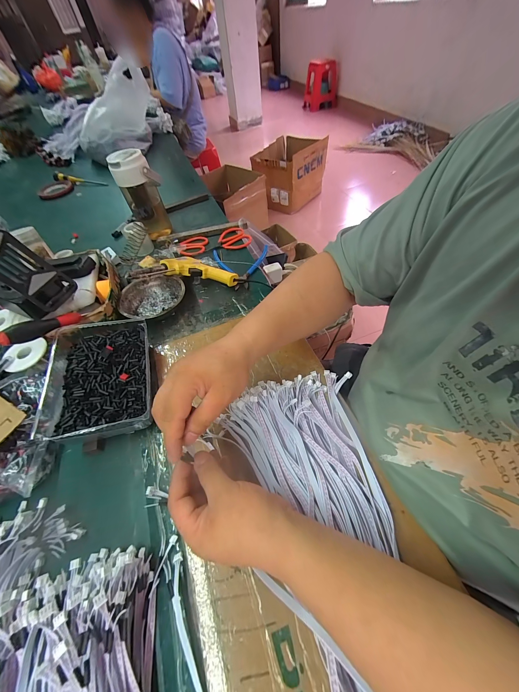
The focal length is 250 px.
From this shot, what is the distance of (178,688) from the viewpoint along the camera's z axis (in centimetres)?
23.0

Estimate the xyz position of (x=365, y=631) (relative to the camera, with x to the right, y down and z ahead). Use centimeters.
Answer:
(7.8, 21.0, 18.1)

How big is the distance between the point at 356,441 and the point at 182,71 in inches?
81.20

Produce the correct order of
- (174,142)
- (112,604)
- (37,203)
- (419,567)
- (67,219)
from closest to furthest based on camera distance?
1. (112,604)
2. (419,567)
3. (67,219)
4. (37,203)
5. (174,142)

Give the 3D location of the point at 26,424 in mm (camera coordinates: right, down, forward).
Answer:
(-333, 113, 353)

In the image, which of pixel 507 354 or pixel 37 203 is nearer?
pixel 507 354

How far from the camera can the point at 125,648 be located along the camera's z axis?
221mm

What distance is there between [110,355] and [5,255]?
199 millimetres

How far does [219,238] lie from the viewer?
621 mm

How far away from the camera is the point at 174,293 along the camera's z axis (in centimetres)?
52.1

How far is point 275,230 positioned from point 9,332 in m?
1.260

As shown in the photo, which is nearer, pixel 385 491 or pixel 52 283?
pixel 385 491

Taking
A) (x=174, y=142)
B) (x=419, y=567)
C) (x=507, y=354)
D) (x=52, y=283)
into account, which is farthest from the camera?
(x=174, y=142)

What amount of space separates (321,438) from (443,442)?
130 millimetres

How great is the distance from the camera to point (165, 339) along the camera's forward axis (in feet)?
1.525

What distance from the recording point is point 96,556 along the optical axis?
0.287 m

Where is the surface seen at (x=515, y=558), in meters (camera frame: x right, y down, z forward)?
(0.193, 0.160, 0.185)

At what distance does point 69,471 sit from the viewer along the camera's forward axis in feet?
1.137

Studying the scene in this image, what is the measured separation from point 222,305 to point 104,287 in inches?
8.71

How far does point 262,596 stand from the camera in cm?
25.7

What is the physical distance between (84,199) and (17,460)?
0.869 meters

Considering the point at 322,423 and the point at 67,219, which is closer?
the point at 322,423

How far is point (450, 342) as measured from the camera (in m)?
0.235
